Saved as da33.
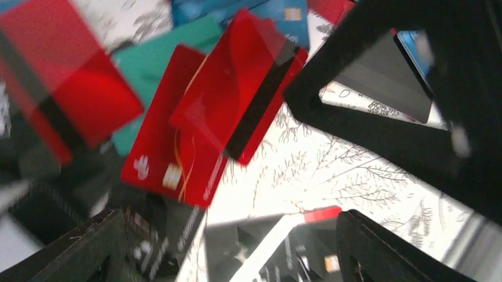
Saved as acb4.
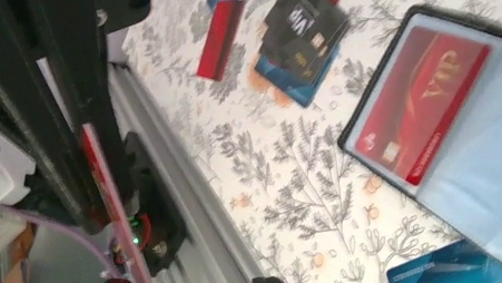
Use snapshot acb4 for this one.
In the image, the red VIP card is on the right.
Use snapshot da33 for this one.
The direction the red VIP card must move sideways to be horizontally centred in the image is right.
